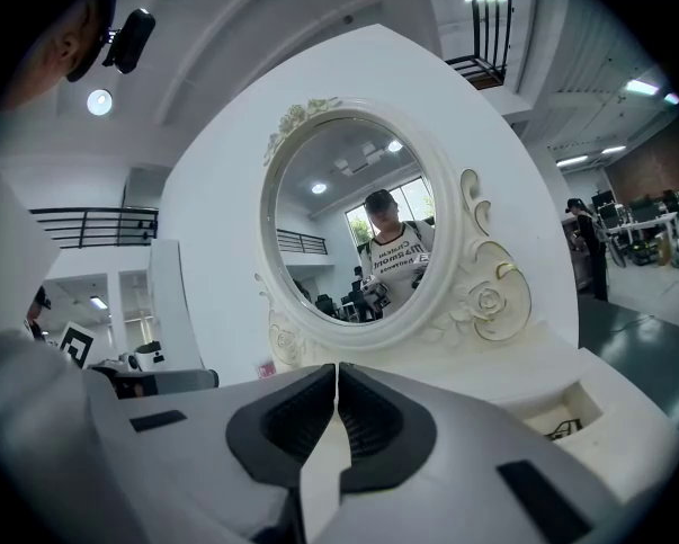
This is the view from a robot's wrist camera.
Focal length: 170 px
Operator: Check which of pixel x=269, y=369 and pixel x=429, y=240 is farther from the camera.
Robot: Pixel x=269, y=369.
Operator: How far away from the viewer does pixel x=206, y=313 sit in centimetres?
Robot: Around 74.9 centimeters.
Operator: Give the depth of pixel x=434, y=238 relative to the camera. [centimetres]
Robot: Around 27.5 centimeters.
Operator: Could you tell me how far apart pixel x=434, y=238 and pixel x=429, y=240 really are in centimetres?
Robot: Around 1.2 centimeters.
